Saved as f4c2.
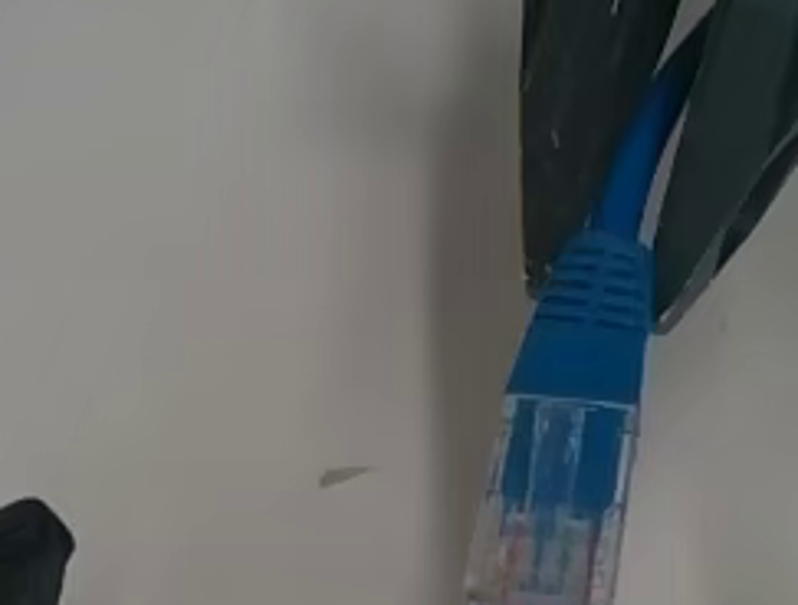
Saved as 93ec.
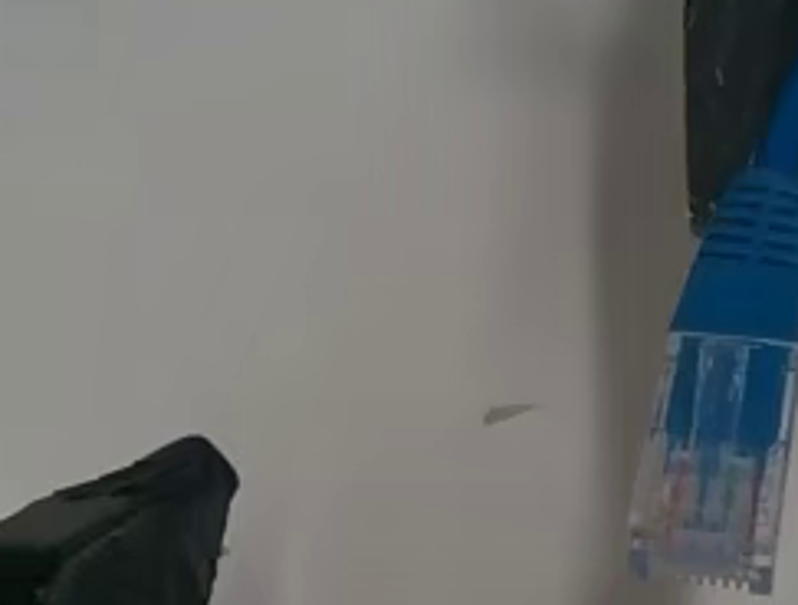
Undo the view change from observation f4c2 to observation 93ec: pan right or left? right
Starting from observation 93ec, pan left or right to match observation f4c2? right
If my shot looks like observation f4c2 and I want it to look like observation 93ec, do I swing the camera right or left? left
